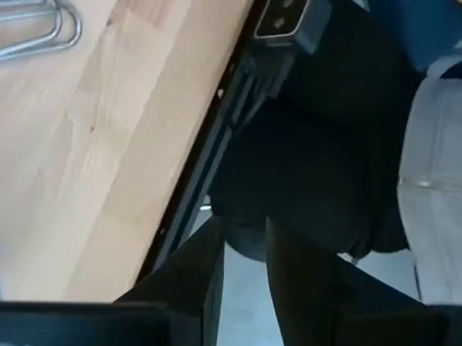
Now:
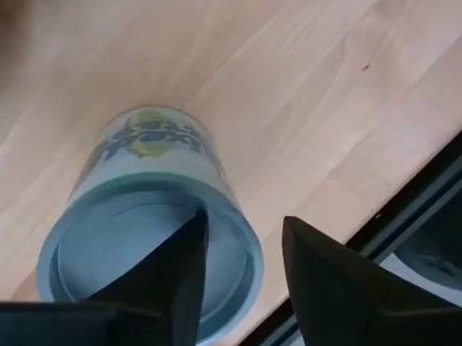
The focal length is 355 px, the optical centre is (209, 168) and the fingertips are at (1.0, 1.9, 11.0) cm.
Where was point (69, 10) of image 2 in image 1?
out of view
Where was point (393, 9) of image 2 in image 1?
[95, 85]
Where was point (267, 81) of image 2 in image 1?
[13, 160]
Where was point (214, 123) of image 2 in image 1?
out of view
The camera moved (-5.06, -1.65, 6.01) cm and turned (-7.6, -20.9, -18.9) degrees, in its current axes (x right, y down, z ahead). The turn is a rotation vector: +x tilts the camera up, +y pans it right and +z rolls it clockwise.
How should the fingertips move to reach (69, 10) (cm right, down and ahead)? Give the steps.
Same point in image 1: out of view, so can't triangulate
Depth by eye ≈ 14.1 cm
Right of the camera = (x - centre x) · depth / focal length = (69 - 209) · 14.1 / 355 = -5.6 cm
Down from the camera = (y - centre y) · depth / focal length = (10 - 168) · 14.1 / 355 = -6.3 cm
Offset = (right, down, depth) - fingertips = (-5.6, -6.3, 14.1) - (1.0, 1.9, 11.0) = (-6.6, -8.2, 3.1) cm
Between the fingers? no
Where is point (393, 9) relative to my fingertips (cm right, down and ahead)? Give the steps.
Same point in image 1: (95, 85)
Lens distortion: small
With the camera's turn undone = (95, 85) rotated by (7.6, 20.9, 18.9) degrees = (265, 26)
Shift in x = 265 - 393 = -128 px
Pixels from centre = 265 - 209 = 56 px
Depth = (focal length · move right - pixels from centre · move ahead) / shift = (355 · (-5.06) - 56 · 6.01) / (-128) = (-1796.3 - 336.56) / (-128) = -2132.86 / (-128) = 16.7 cm
Right of the camera ≈ 8.8 cm
Down from the camera ≈ -7.6 cm
Offset = (right, down, depth) - fingertips = (8.8, -7.6, 16.7) - (1.0, 1.9, 11.0) = (7.8, -9.5, 5.7) cm
Between the fingers? no
